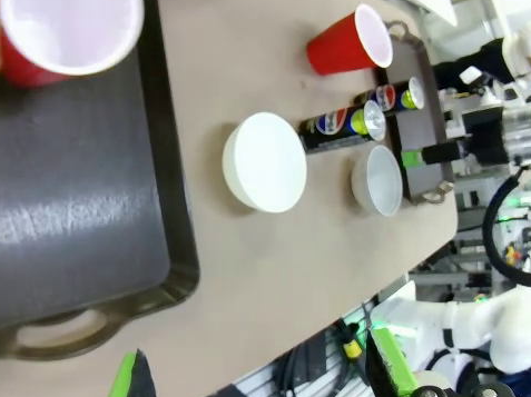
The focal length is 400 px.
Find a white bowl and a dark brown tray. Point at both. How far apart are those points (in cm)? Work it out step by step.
White bowl: at (263, 157), depth ≈ 44.3 cm
Dark brown tray: at (35, 204), depth ≈ 31.5 cm
Gap across the image ≈ 20.7 cm
Depth gap = 44.3 - 31.5 = 12.8 cm
Total distance = sqrt(gap across the image^2 + depth gap^2) = sqrt(20.7^2 + 12.8^2) = 24.3 cm
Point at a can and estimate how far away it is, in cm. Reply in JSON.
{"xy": [352, 126], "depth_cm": 48.5}
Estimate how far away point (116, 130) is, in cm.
37.5
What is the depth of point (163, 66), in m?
0.392
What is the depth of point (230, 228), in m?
0.461
